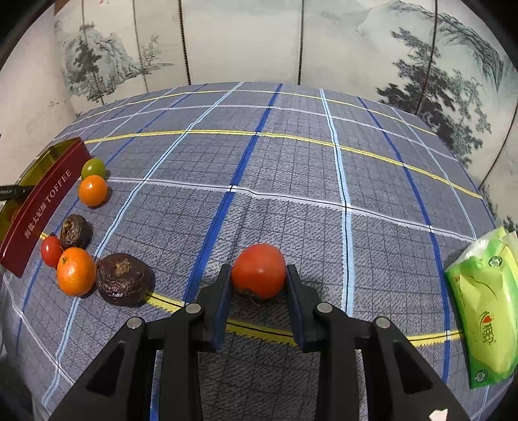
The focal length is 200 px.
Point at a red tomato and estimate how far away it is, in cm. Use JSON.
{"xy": [258, 272], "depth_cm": 10.1}
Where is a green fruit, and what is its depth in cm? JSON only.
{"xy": [94, 165], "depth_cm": 17.5}
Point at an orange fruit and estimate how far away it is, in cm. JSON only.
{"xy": [92, 192], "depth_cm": 15.5}
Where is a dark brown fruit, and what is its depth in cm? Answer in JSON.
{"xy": [123, 281], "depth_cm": 10.0}
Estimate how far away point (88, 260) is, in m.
0.111
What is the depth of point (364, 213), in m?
0.159
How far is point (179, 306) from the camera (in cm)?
11.4
